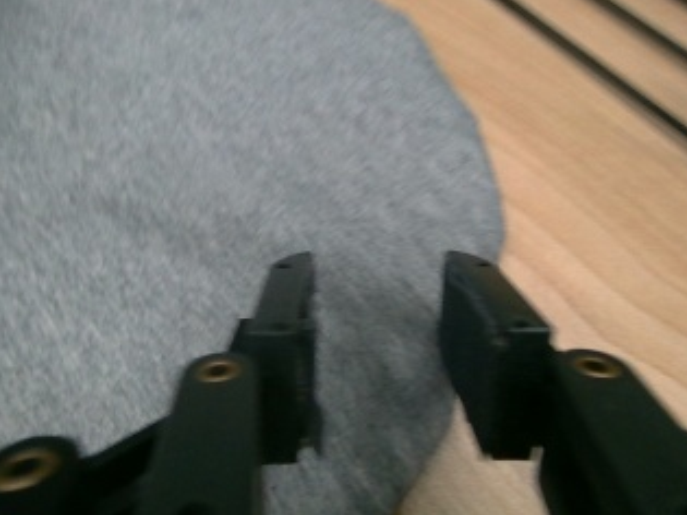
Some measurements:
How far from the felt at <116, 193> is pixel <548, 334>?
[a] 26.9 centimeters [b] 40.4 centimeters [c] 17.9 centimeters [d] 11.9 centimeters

d

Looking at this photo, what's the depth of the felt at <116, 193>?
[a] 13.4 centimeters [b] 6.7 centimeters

a

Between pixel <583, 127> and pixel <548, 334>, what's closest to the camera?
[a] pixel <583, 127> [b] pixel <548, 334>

b

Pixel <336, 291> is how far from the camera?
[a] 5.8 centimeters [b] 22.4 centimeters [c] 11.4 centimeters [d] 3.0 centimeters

c

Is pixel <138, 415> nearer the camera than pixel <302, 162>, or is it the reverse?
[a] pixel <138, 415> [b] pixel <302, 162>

a

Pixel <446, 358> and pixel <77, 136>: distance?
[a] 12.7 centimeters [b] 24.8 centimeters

a

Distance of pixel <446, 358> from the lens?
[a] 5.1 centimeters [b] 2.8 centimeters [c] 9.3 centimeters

c

